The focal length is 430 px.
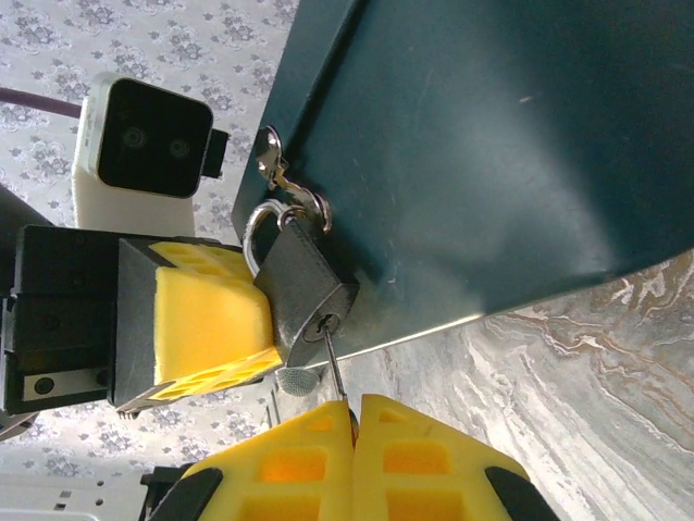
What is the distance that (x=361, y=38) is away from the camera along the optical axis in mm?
89

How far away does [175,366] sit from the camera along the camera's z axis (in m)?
0.12

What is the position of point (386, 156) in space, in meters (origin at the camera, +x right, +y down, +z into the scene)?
(0.009, -0.023, 0.092)

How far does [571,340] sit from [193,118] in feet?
0.61

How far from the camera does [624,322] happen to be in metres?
0.16

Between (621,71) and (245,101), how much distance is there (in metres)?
0.70

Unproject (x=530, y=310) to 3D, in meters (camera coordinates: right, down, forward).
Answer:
(0.090, 0.025, 0.207)

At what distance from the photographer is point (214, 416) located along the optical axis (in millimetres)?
724

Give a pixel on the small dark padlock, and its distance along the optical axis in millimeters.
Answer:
(305, 281), 112 millimeters

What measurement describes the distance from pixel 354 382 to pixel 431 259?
0.33 m

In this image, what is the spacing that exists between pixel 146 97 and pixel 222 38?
59.4 centimetres

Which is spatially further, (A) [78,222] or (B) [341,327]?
(A) [78,222]

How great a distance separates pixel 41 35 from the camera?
607 mm

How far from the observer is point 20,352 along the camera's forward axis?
145mm

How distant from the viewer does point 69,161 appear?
2.063ft

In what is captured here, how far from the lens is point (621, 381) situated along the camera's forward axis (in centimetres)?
15.2

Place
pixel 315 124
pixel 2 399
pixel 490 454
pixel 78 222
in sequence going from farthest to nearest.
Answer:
pixel 78 222 > pixel 2 399 > pixel 315 124 > pixel 490 454

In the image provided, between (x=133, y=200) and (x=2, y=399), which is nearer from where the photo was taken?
(x=2, y=399)

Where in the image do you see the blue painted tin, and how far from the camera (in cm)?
[488,143], 6.7 cm

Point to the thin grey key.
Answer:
(334, 369)
